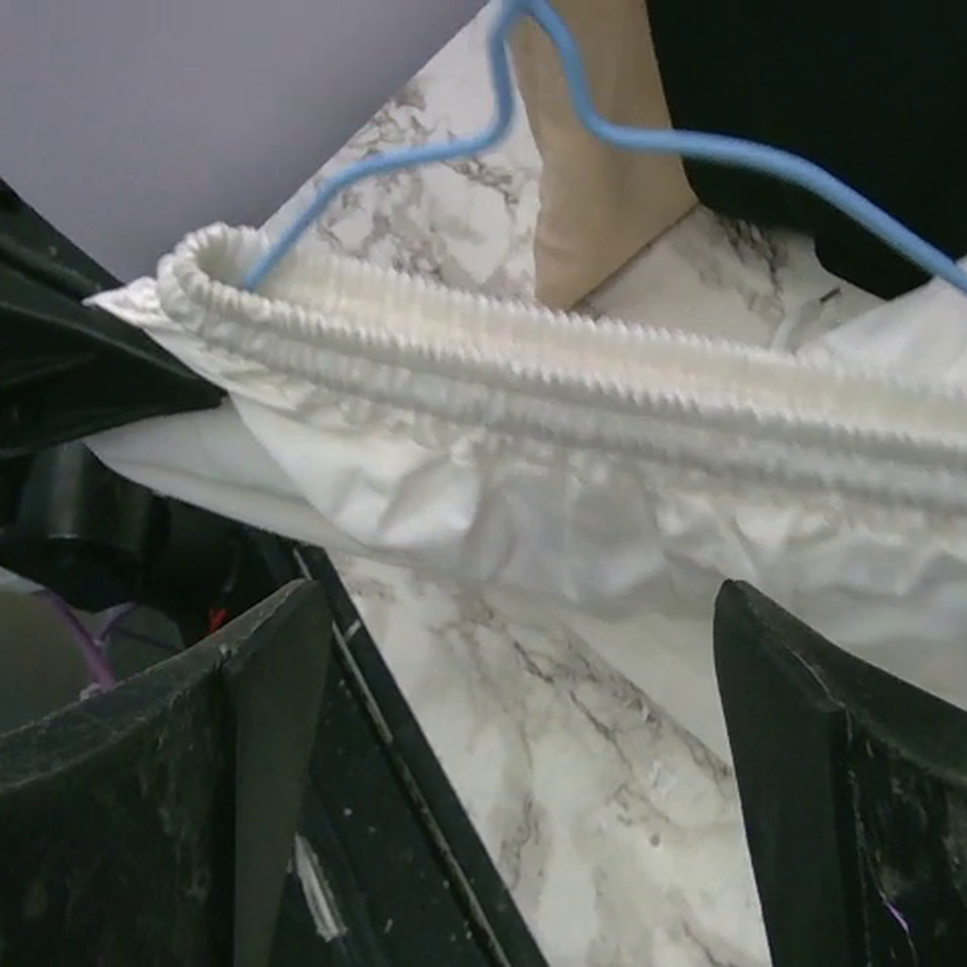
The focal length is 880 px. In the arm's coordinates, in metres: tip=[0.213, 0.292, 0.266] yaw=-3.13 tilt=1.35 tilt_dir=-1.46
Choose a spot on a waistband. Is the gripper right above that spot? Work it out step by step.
Waistband: pixel (706, 413)
Going straight down, the gripper lands at: (812, 783)
Error right in the picture ≈ 0.022 m (measured in the arm's xy plane; from this camera angle, the point appears left of the landing spot)
Error up in the picture ≈ 0.060 m
Picture right, in the arm's axes = (cos(yaw), sin(yaw)) = (cos(-3.13), sin(-3.13)) = (-1.000, -0.012)
Picture up, in the arm's axes = (-sin(yaw), cos(yaw)) = (0.012, -1.000)
Move = error right · picture right + error up · picture up = 0.022 · (-1.000, -0.012) + 0.060 · (0.012, -1.000) = (-0.021, -0.060) m
Goal = tip + move = (0.213, 0.292) + (-0.021, -0.060) = (0.192, 0.232) m
Distance to move = √((-0.021)² + (-0.060)²) = 0.064 m
Lined up (within 0.02 m)? 0.064 ≥ 0.02, so no
